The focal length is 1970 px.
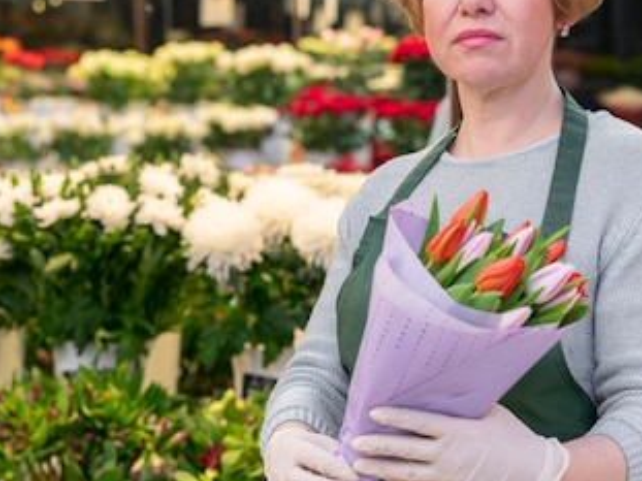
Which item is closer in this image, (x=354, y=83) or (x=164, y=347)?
(x=164, y=347)

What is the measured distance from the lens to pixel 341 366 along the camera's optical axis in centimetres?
213

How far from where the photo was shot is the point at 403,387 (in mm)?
1727

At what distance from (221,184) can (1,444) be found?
995 mm

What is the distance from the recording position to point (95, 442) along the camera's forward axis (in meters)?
3.26

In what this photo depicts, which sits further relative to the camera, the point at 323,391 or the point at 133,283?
the point at 133,283

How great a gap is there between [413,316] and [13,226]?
7.12ft

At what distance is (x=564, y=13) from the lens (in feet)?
6.76

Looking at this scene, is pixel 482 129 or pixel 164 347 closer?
pixel 482 129

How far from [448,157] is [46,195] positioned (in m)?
1.71

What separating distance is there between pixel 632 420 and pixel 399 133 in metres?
2.74

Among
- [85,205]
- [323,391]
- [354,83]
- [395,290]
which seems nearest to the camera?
[395,290]

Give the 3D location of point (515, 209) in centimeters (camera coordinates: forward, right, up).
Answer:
(203, 20, 3)

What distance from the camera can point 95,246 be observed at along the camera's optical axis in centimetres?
367

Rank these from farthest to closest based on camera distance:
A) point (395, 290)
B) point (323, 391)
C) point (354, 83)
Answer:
point (354, 83)
point (323, 391)
point (395, 290)

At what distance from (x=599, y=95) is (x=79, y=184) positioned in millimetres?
3361

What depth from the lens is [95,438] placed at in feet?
10.7

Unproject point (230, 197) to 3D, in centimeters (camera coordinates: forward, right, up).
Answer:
(394, -18, 9)

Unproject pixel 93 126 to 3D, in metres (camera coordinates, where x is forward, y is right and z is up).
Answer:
(4.88, -0.56, 0.28)

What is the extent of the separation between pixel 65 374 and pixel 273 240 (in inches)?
19.3

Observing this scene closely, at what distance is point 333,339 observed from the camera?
213 cm

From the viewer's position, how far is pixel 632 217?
1.96 metres

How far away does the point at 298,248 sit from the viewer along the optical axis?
3.59 m
